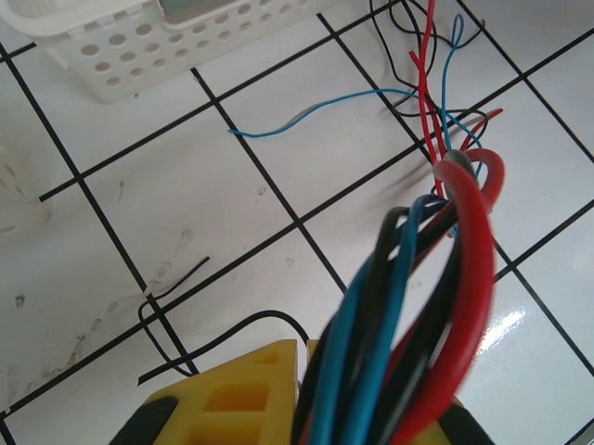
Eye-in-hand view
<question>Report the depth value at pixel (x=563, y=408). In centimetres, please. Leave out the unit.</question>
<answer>22</answer>
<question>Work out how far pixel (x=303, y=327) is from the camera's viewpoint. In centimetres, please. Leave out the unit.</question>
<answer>22</answer>
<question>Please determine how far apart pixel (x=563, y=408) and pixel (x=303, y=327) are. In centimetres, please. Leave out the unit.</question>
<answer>17</answer>
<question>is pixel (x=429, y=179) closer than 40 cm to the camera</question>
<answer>yes</answer>
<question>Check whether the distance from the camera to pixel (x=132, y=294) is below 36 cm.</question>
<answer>yes</answer>
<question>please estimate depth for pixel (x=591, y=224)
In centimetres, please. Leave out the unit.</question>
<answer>25</answer>
